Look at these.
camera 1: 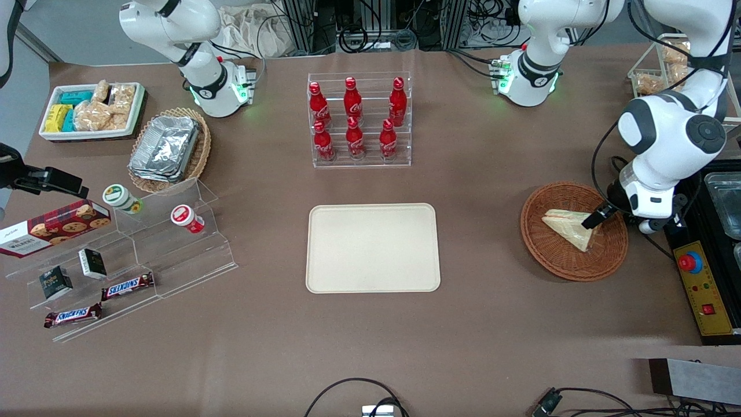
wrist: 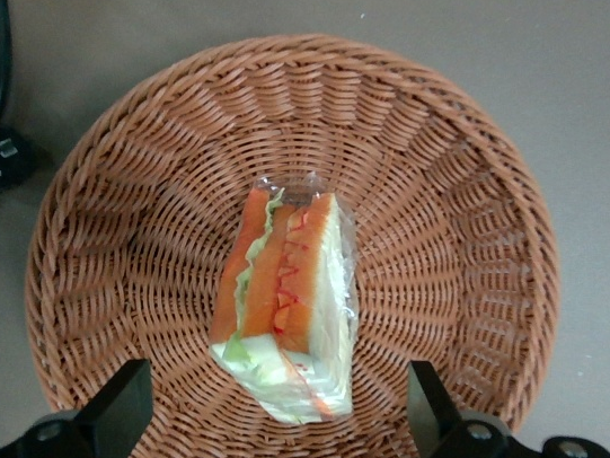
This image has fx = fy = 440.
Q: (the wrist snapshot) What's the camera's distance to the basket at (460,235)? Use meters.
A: 0.276
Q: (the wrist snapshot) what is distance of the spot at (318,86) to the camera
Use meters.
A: 0.241
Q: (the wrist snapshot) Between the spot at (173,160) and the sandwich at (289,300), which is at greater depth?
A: spot at (173,160)
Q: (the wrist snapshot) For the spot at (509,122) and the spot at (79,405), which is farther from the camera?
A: spot at (509,122)
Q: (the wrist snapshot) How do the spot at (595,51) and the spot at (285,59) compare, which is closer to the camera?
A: spot at (285,59)
